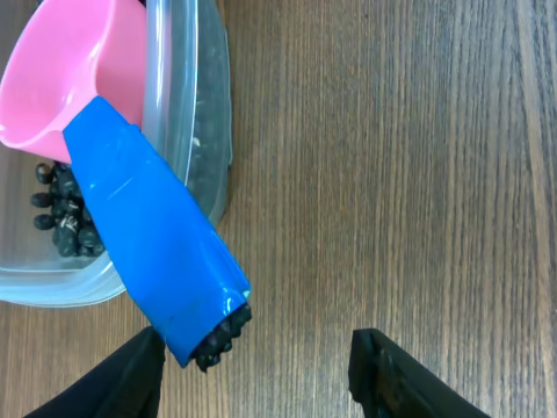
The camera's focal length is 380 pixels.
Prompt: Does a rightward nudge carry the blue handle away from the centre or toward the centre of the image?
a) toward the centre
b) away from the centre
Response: a) toward the centre

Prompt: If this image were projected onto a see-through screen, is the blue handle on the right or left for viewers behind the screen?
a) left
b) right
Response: b) right

